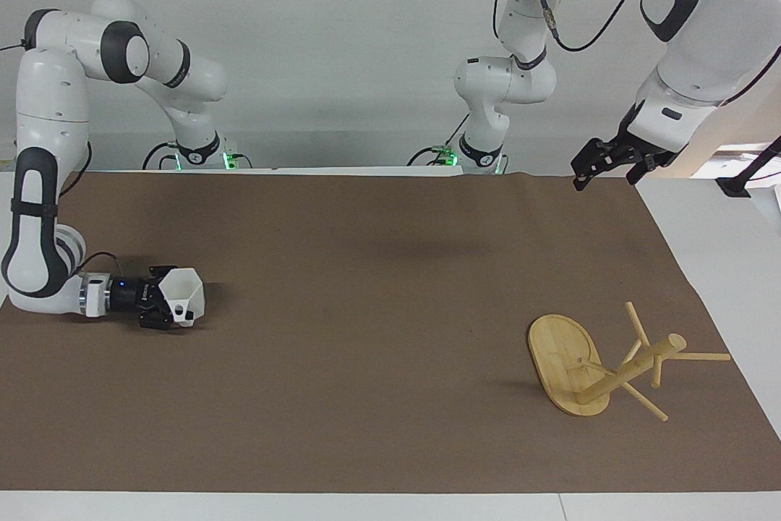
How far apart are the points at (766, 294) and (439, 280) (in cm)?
77.7
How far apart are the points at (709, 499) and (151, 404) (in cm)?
103.3
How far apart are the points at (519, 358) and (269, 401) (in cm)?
52.3
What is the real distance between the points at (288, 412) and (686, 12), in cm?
83.0
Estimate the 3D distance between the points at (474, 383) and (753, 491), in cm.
51.0
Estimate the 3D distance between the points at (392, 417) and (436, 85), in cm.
133.3
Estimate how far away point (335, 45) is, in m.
1.59
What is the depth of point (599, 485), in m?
0.79
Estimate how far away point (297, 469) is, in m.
0.80
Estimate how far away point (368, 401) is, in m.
0.88
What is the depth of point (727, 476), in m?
0.81
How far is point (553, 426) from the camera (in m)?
0.85
